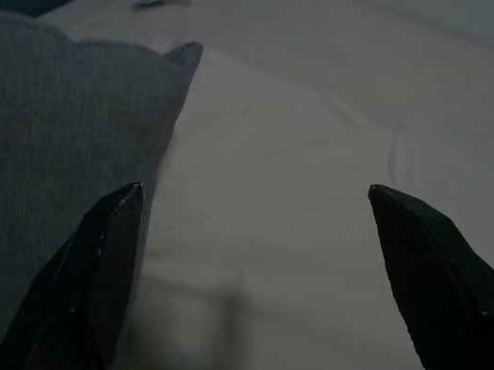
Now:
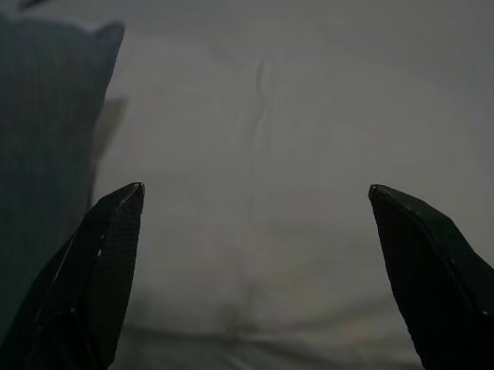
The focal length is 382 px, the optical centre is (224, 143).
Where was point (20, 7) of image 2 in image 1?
[135, 8]
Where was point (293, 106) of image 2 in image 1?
hidden
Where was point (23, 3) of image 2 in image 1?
[140, 4]
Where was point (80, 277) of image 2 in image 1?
on the gripper
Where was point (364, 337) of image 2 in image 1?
out of view
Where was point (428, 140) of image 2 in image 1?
out of view
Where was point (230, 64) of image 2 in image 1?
[338, 128]
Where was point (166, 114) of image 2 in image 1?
[259, 176]
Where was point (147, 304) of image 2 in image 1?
out of view
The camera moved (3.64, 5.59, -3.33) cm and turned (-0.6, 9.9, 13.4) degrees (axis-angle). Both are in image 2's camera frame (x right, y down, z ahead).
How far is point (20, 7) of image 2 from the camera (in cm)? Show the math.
Match in image 1: (135, 8)
Lens distortion: small
With the camera's turn undone = (135, 8) rotated by (0.6, -9.9, -13.4) degrees = (30, 29)
Disparity in y = 29 − 7 = 22 px
Pixels from centre = 29 − 143 = -114 px
Depth = (focal length × move down − pixels from centre × move ahead) / disparity = (382 × 5.59 − (-114) × (-3.33)) / 22 = (2135.38 − 379.62) / 22 = 1755.76 / 22 = 79.8 cm
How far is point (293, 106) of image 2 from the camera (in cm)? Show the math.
Match in image 1: hidden, so can't triangulate
Depth ≈ 41.2 cm
